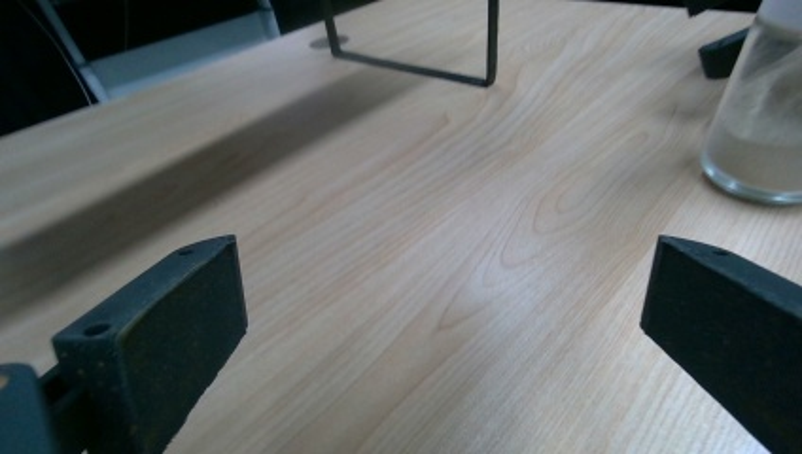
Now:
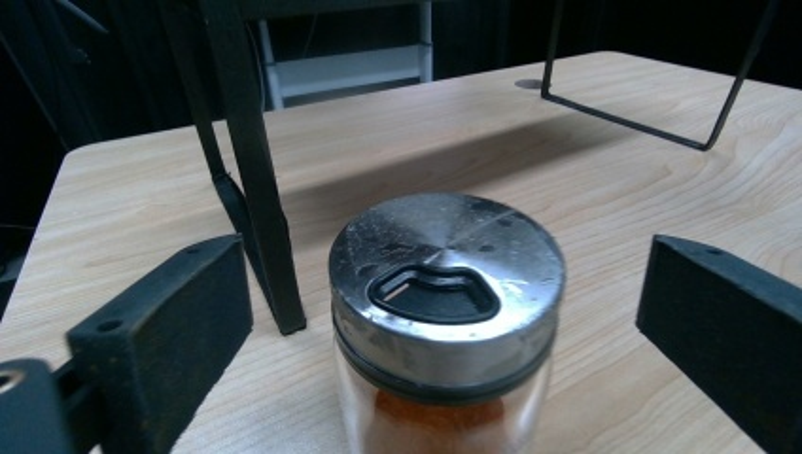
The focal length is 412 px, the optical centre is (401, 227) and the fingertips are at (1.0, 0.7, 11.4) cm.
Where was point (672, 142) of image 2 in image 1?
[457, 84]
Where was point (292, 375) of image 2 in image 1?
out of view
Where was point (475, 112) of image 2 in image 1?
[254, 90]
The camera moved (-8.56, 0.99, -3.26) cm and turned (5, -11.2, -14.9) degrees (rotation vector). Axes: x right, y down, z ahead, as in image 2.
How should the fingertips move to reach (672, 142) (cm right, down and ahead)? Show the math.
Same point in image 1: (457, 84)
Lens distortion: small
Corrected for the turn = (457, 84) rotated by (-5, 11.2, 14.9) degrees = (571, 146)
Shift in x = 571 - 672 = -101 px
Pixels from centre = 571 - 401 = 170 px
Depth = (focal length · move right - pixels from centre · move ahead) / shift = (412 · (-8.56) - 170 · (-3.26)) / (-101) = (-3526.72 - (-554.2)) / (-101) = -2972.52 / (-101) = 29.4 cm
Right of the camera ≈ 19.5 cm
Down from the camera ≈ -6.2 cm
Offset = (right, down, depth) - fingertips = (19.5, -6.2, 29.4) - (1.0, 0.7, 11.4) = (18.5, -6.9, 18.0) cm
Between the fingers? no
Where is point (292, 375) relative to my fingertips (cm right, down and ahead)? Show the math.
Same point in image 1: out of view, so can't triangulate
Estimated depth ≈ 15.3 cm
Right of the camera = (x - centre x) · depth / focal length = (292 - 401) · 15.3 / 412 = -4.0 cm
Down from the camera = (y - centre y) · depth / focal length = (375 - 227) · 15.3 / 412 = 5.5 cm
Offset = (right, down, depth) - fingertips = (-4.0, 5.5, 15.3) - (1.0, 0.7, 11.4) = (-5.0, 4.8, 3.9) cm
Between the fingers? no
